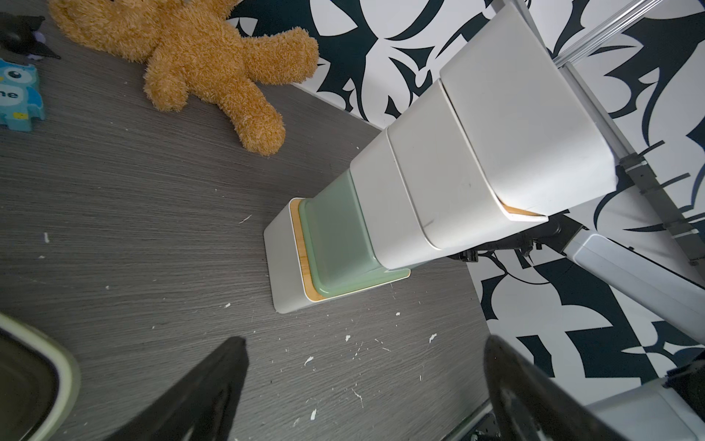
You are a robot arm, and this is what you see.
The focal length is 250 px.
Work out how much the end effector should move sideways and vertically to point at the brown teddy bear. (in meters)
left 0.230 / up 0.118
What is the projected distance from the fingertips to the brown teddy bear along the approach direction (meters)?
0.342
